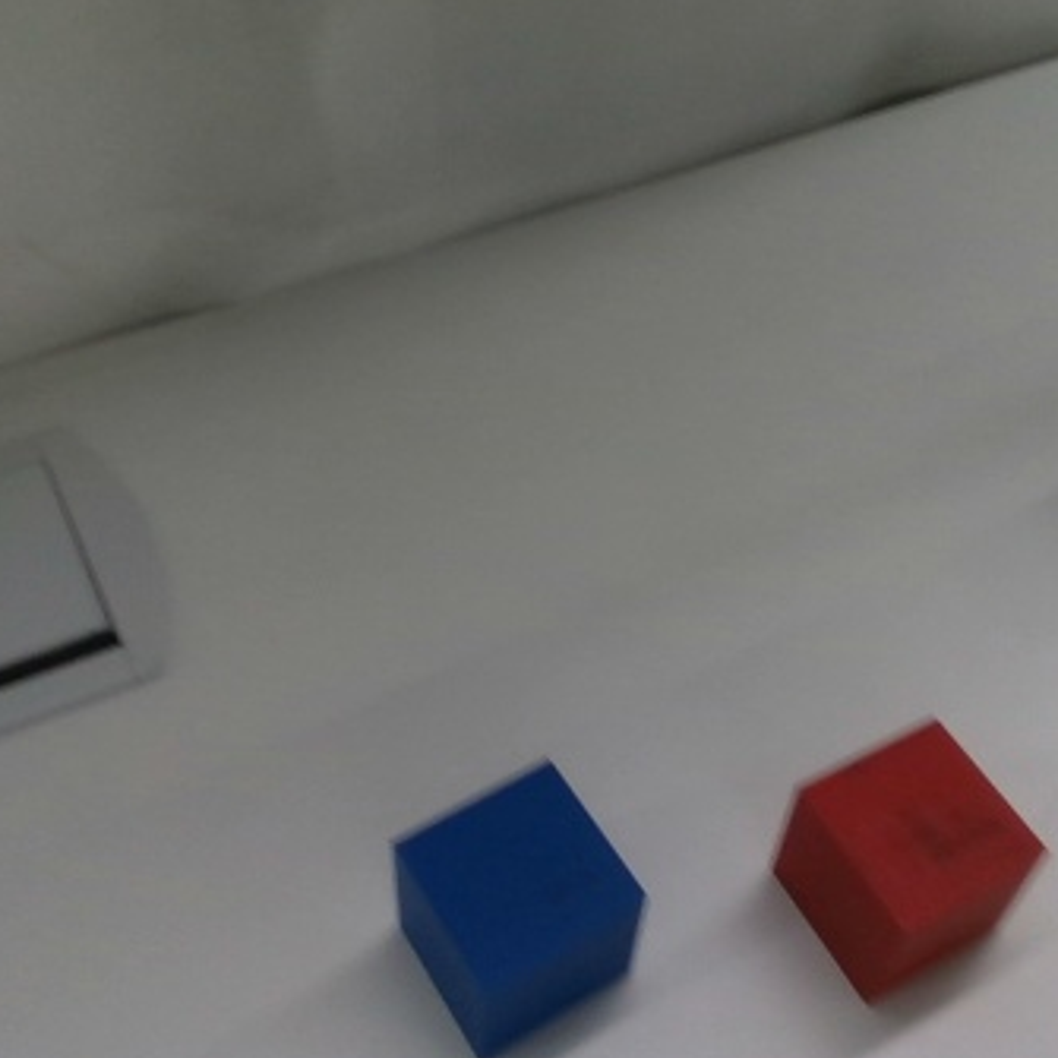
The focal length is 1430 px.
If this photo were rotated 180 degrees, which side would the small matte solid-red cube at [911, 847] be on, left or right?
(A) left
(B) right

A

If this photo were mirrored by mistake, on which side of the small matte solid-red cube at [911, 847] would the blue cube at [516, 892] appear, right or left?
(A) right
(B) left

A

